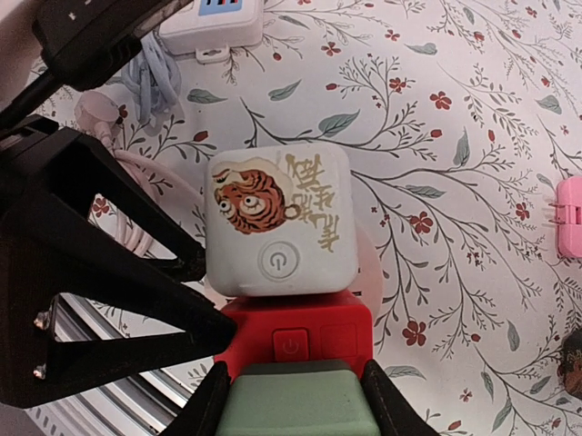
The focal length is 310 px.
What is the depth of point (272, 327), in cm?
10.4
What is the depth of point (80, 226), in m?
0.06
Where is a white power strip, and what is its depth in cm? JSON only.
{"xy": [206, 27], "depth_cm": 19.2}
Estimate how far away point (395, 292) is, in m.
0.19
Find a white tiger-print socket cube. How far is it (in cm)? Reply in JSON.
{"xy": [282, 224], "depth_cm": 11.0}
